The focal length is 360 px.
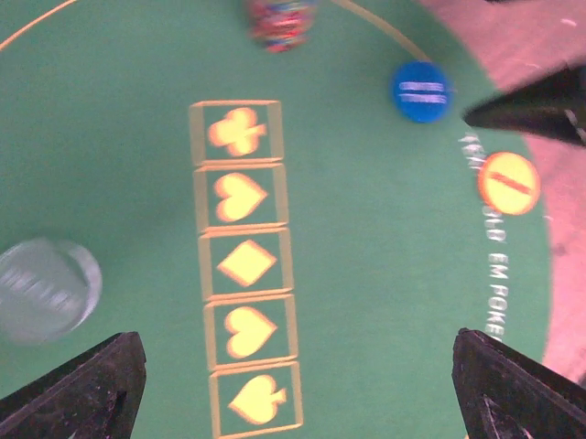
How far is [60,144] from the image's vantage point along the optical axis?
0.229 meters

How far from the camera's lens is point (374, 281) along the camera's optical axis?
0.257m

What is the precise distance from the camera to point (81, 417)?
0.225 feet

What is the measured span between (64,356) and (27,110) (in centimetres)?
15.7

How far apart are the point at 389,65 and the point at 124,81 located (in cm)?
19.3

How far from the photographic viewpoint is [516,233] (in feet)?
0.922

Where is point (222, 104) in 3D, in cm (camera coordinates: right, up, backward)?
(-5.2, 8.2, -24.9)

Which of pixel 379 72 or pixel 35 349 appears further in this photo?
pixel 379 72

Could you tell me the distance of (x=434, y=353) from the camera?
26.0 centimetres

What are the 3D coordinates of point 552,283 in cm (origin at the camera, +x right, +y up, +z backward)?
(20.5, -4.9, -28.5)

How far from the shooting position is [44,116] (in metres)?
0.228

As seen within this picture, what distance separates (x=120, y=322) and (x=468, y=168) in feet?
0.893

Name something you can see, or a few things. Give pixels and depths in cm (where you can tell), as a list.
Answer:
- clear round disc (46, 291)
- orange chip (508, 183): 28.2 cm

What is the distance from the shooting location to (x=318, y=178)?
256 millimetres

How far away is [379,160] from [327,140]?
1.65 inches

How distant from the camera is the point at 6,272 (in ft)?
0.691

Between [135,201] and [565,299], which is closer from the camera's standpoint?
[135,201]

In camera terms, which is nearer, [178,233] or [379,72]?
[178,233]
